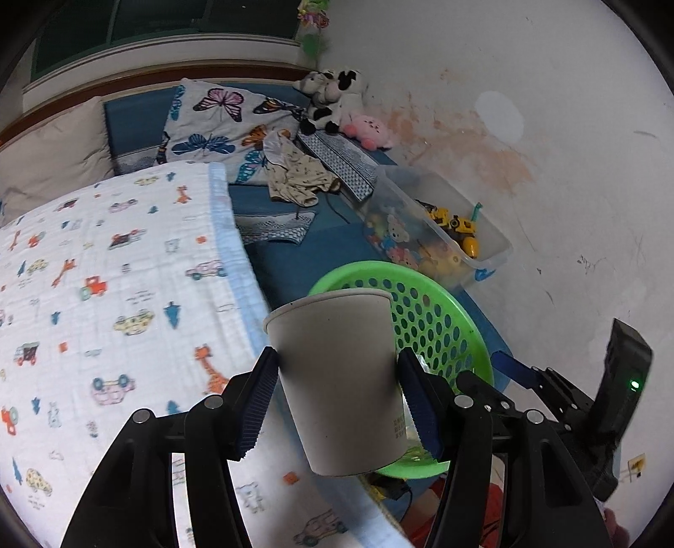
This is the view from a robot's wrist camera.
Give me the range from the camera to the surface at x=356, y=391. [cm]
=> 10.1 cm
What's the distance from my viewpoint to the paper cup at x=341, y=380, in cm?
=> 10.2 cm
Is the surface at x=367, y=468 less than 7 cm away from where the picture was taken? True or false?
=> false
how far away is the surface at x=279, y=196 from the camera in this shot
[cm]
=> 87.7 cm
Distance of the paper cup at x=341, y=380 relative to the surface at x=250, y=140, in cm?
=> 106.1 cm
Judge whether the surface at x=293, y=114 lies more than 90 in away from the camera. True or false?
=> false
